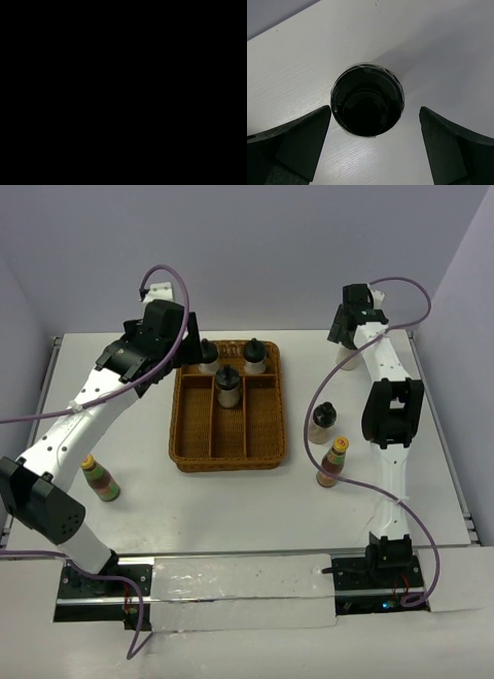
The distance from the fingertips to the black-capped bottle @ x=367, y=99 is 4 cm.
